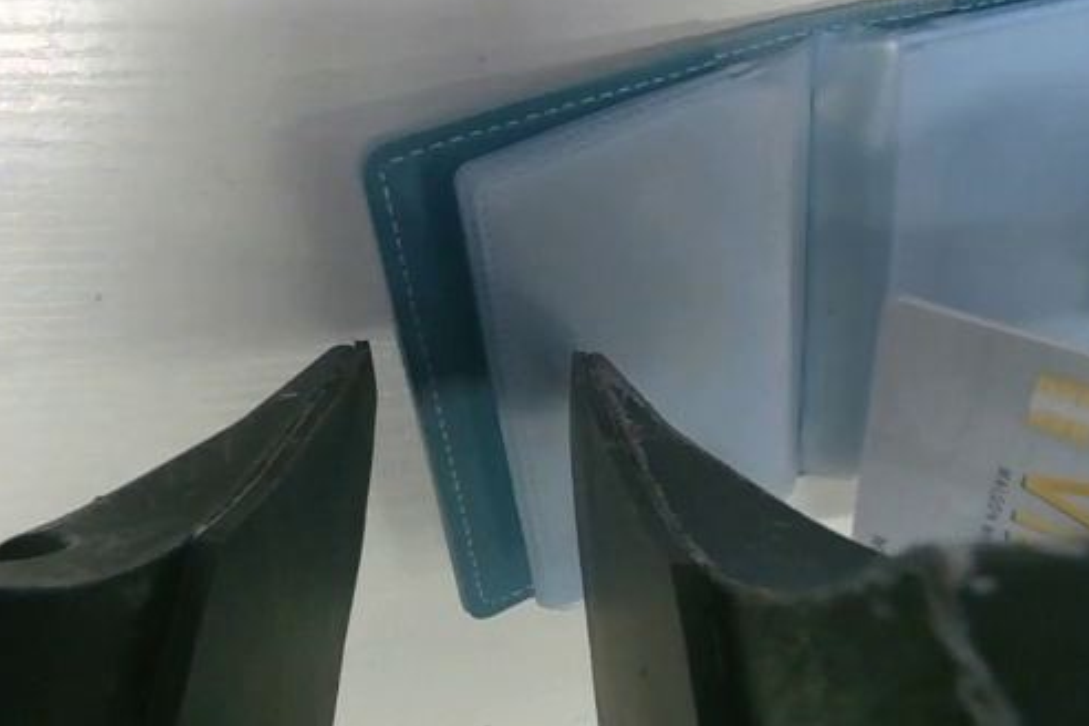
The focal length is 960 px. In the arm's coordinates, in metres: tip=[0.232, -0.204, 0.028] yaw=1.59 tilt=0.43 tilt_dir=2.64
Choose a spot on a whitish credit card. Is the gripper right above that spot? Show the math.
Whitish credit card: pixel (1034, 441)
Where the gripper would land: (454, 302)
Error right in the picture ≈ 0.078 m
Error up in the picture ≈ -0.005 m
Picture right, in the arm's axes = (cos(yaw), sin(yaw)) = (cos(1.59), sin(1.59)) = (-0.019, 1.000)
Picture up, in the arm's axes = (-sin(yaw), cos(yaw)) = (-1.000, -0.019)
Move = error right × picture right + error up × picture up = 0.078 × (-0.019, 1.000) + (-0.005) × (-1.000, -0.019) = (0.004, 0.078) m
Target = tip + move = (0.232, -0.204) + (0.004, 0.078) = (0.236, -0.126) m
Length of the move = √(0.004² + 0.078²) = 0.078 m
Lined up (within 0.02 m)? 0.078 ≥ 0.02, so no
